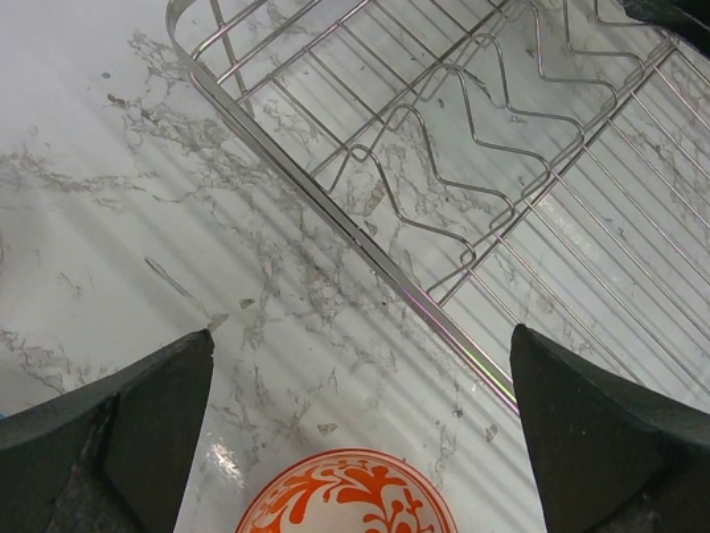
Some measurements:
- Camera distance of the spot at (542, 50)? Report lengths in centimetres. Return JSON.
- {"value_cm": 38.2}
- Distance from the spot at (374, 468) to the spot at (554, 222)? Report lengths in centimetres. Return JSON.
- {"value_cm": 20.7}
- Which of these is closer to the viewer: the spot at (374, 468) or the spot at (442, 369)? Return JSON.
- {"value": "spot at (374, 468)"}
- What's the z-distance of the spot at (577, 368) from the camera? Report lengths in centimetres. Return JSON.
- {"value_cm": 10.8}
